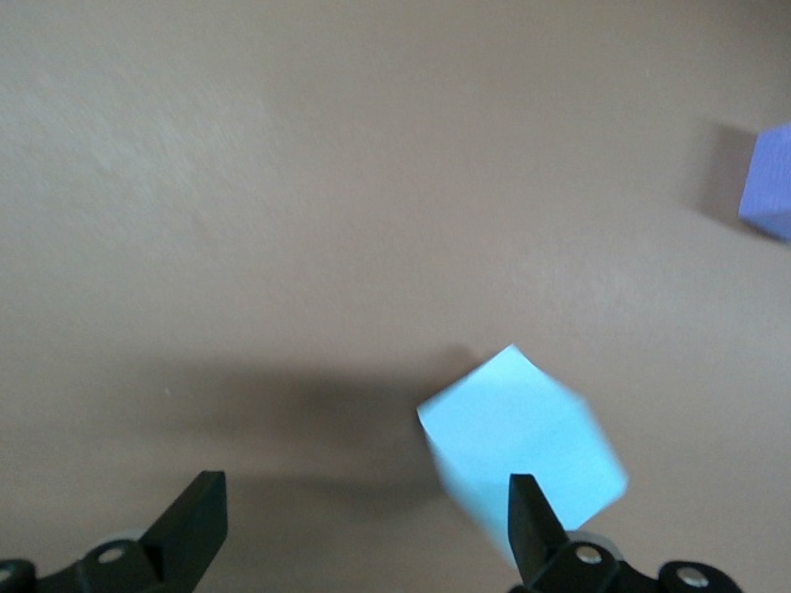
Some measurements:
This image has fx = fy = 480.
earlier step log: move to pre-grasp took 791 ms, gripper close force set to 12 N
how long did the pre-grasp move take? The pre-grasp move took 791 ms.
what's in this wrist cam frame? Two black gripper fingers at the bottom edge, with a light blue block by the right finger and a purplish-blue block at the right edge, on a plain beige-brown surface.
What is the distance that the fingertips are from the blue block located at <518, 447>? Use a full sentence. The gap from the gripper tips to the blue block located at <518, 447> is around 9.0 cm.
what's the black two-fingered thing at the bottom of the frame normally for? It's a gripper, used for grasping and holding objects.
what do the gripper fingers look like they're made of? Black plastic or painted metal
